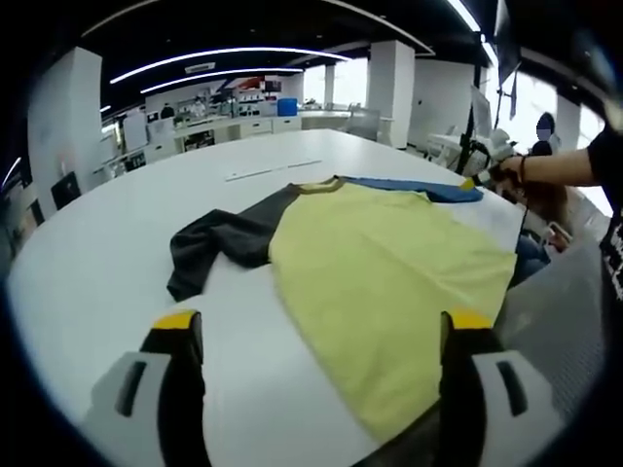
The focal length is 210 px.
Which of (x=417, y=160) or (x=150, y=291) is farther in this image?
(x=417, y=160)

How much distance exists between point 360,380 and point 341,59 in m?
6.506

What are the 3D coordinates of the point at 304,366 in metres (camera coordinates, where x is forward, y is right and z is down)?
(0.150, -0.014, 0.118)

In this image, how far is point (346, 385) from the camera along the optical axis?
0.441ft

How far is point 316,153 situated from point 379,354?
2.257 ft

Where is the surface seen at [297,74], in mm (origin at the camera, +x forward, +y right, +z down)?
(5303, -735, -5101)

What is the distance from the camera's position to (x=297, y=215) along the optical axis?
34.3 centimetres

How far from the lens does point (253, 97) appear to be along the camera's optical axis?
15.390 ft

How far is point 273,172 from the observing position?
1.758ft

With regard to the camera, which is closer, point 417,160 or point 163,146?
point 417,160

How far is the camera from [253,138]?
3.221 feet

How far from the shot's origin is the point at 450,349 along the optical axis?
0.067 metres

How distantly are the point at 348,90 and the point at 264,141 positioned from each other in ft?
16.862

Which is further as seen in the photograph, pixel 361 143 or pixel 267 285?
pixel 361 143

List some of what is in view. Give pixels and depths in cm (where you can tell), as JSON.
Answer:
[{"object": "garment", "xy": [389, 282], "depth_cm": 23.0}, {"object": "white tabletop", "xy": [97, 253]}, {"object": "brownish collar", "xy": [321, 185], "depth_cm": 44.8}, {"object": "blue sleeve", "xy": [419, 188]}]

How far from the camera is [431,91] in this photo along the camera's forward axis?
3399 millimetres

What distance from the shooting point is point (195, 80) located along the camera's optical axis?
12.679ft

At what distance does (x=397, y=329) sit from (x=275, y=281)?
0.473ft
